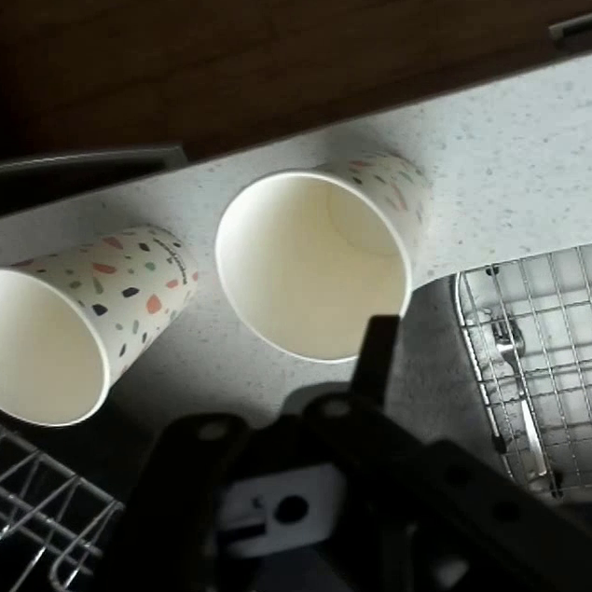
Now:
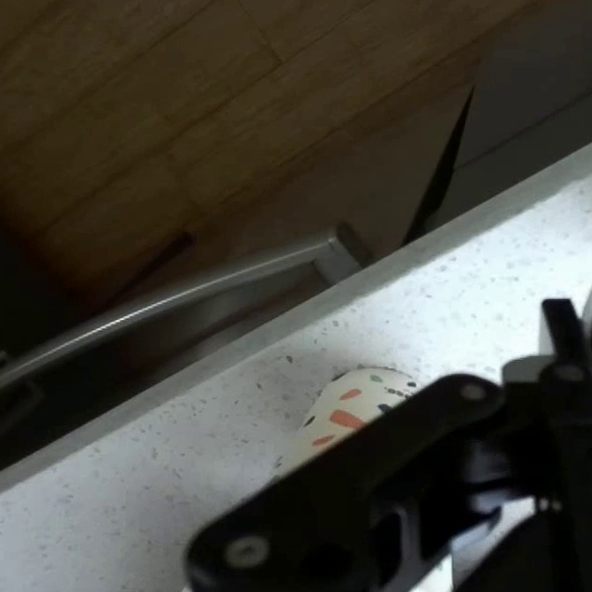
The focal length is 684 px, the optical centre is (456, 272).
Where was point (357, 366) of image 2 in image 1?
[146, 223]
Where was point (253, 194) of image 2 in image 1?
[223, 142]
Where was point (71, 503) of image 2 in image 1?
out of view
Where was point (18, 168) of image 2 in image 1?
[27, 58]
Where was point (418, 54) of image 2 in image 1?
[395, 65]
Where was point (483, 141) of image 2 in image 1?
hidden
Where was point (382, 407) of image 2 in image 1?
[141, 244]
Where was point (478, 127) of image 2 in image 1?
hidden
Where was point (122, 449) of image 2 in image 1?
out of view
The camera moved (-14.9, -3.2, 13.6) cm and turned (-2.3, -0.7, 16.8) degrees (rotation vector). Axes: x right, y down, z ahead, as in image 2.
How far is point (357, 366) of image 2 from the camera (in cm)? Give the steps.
Same point in image 1: (146, 223)
Lens distortion: small
Without the rotation = (146, 223) rotated by (2.3, 0.7, -16.8) degrees = (151, 286)
Shift in x = 151 - 357 = -206 px
Pixels from centre = 151 - 456 = -305 px
Depth = (focal length × move right - pixels from centre × move ahead) / shift = (684 × (-14.9) - (-305) × 13.6) / (-206) = (-10191.6 - (-4148)) / (-206) = -6043.6 / (-206) = 29.3 cm
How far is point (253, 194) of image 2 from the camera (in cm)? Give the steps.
Same point in image 1: (223, 142)
Lens distortion: small
Without the rotation = (223, 142) rotated by (2.3, 0.7, -16.8) degrees = (199, 186)
Shift in x = 199 - 253 = -54 px
Pixels from centre = 199 - 456 = -257 px
Depth = (focal length × move right - pixels from centre × move ahead) / shift = (684 × (-14.9) - (-257) × 13.6) / (-54) = (-10191.6 - (-3495.2)) / (-54) = -6696.4 / (-54) = 124.0 cm
